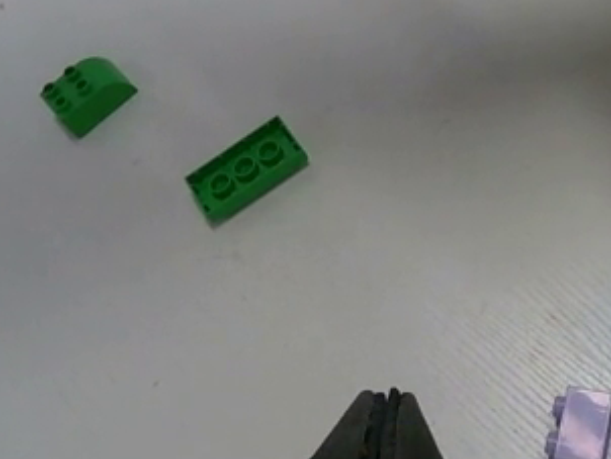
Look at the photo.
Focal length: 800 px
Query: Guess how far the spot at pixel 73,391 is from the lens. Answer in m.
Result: In camera coordinates, the spot at pixel 73,391 has a depth of 0.433 m.
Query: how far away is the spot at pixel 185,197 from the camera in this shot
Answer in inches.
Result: The spot at pixel 185,197 sits 18.6 in from the camera.
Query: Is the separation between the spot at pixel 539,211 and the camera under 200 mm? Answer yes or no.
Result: no
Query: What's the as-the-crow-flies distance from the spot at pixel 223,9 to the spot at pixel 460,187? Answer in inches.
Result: Going straight from the spot at pixel 223,9 to the spot at pixel 460,187 covers 8.5 in.
